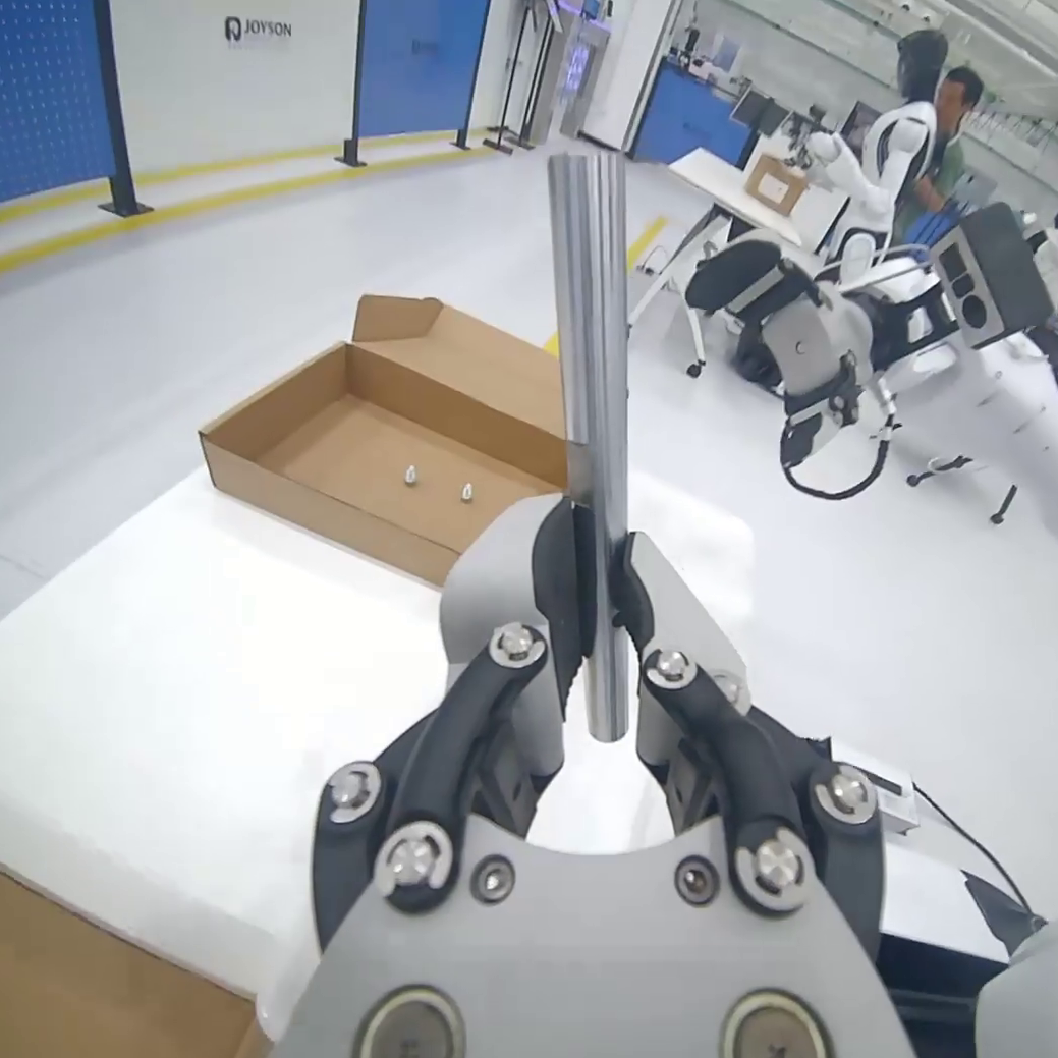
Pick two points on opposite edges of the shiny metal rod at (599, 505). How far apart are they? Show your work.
Real size: about 15.3 cm
Opposite edges: (585, 154), (609, 741)
Size in pixels = sqrt((609 - 585)^2 + (741 - 154)^2) = 587 px
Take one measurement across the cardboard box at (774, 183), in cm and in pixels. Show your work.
Real size: about 28.3 cm
Opposite edges: (752, 170), (800, 198)
Size in pixels = sqrt((800 - 752)^2 + (198 - 170)^2) = 56 px
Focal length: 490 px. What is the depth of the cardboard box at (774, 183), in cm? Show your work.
Depth = focal length * real size / size in pixels = 490 * 28.3 / 56 = 247.6 cm
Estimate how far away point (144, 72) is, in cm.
151.1
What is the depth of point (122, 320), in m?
1.43
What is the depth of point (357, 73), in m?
2.44
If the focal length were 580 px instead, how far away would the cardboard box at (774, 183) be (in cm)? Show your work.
Depth = focal length * real size / size in pixels = 580 * 28.3 / 56 = 293.1 cm
